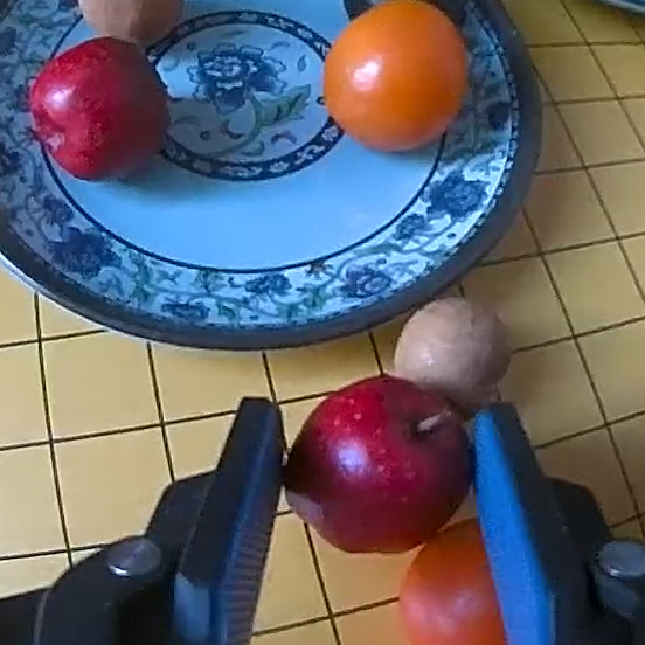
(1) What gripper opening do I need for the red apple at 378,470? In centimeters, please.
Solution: 3.1
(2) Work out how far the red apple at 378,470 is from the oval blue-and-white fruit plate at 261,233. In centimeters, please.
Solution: 6.5
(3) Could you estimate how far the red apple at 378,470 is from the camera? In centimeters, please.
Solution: 11.0
